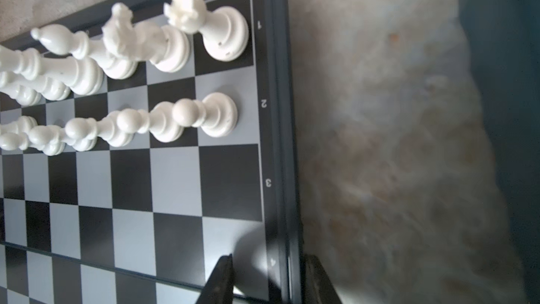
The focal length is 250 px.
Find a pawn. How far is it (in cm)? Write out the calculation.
Location: (212, 115)
Edge pixels: (177, 122), (237, 111)
Apparent size = sqrt((237 - 177)^2 + (122 - 111)^2) = 61 px
Real size ≈ 2.3 cm
Distance = focal length * real size / apparent size = 250 * 2.3 / 61 = 9.4 cm
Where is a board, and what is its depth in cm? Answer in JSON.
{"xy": [125, 220], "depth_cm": 12.6}
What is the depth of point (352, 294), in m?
0.10
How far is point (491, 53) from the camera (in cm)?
8.2
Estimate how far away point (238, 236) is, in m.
0.10
